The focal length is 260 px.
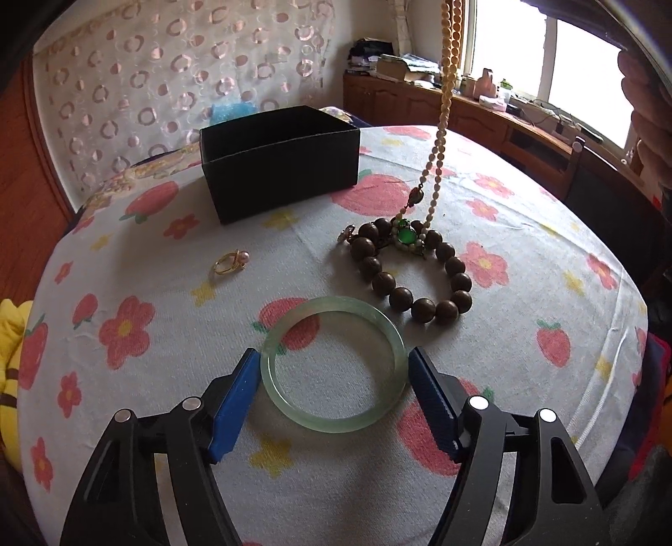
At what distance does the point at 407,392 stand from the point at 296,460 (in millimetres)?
62

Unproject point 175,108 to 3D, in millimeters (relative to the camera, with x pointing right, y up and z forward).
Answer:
(-1159, 1284, 1266)

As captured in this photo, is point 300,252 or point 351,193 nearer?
point 300,252

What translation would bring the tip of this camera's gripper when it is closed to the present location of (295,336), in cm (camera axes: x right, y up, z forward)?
(-2.1, 0.8, 0.3)

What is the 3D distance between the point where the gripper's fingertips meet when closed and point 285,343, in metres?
0.026

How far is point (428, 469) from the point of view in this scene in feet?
0.294

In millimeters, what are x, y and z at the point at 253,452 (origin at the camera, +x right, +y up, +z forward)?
(-37, -75, 95)

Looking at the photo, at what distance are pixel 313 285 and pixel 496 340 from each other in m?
0.117

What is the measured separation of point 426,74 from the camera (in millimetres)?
1218

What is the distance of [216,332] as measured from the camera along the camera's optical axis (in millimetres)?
134

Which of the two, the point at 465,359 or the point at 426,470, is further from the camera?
the point at 465,359

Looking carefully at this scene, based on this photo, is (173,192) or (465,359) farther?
(173,192)

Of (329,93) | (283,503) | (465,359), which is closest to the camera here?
(283,503)

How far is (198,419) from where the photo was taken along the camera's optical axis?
2.57 inches

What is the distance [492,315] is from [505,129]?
4.246 ft

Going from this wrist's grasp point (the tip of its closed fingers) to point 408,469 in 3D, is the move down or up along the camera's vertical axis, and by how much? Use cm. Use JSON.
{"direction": "down", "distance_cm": 4.7}

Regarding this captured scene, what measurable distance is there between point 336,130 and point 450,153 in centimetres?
18.7

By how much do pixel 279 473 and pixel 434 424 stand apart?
0.069m

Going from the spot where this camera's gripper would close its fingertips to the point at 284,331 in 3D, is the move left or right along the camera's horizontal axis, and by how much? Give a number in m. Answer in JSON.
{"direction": "left", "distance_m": 0.027}

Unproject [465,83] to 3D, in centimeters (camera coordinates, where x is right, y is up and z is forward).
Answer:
(85.4, 133.4, 114.8)

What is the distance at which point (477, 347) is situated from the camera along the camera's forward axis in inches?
5.04

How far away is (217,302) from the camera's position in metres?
0.147

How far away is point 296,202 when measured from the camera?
210mm

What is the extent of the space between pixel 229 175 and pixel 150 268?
0.312 feet

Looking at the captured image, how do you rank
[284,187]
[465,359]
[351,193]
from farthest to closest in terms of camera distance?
[351,193] > [284,187] > [465,359]

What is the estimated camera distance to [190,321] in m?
0.138

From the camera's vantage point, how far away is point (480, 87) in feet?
3.348
